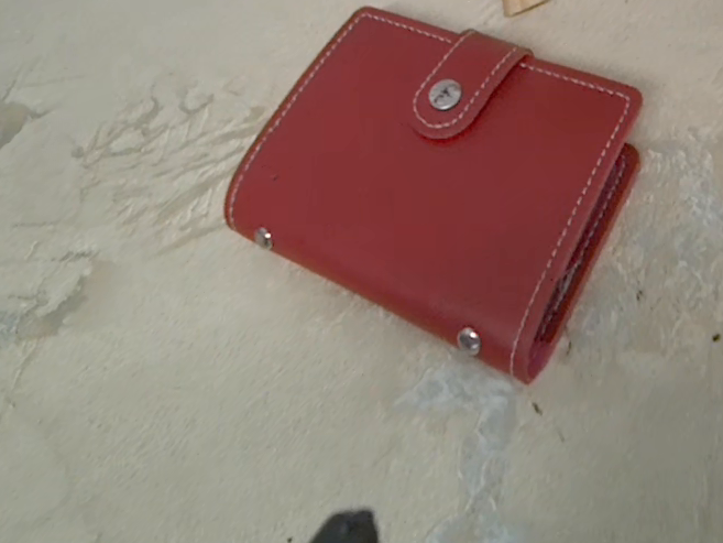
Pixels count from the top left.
- measured depth of the spot at (318, 330) (centimeters): 23.0
- closest between the spot at (637, 232) and the spot at (121, 340): spot at (637, 232)
- the spot at (12, 443) camera distance (centimeters): 26.3
- range to the spot at (250, 57) (centimeters): 28.3
- nearest to cam (the spot at (368, 318)|the spot at (13, 278)): spot at (368, 318)
- Euclidean distance the spot at (12, 443) to the spot at (13, 278) (centimeters): 5.4
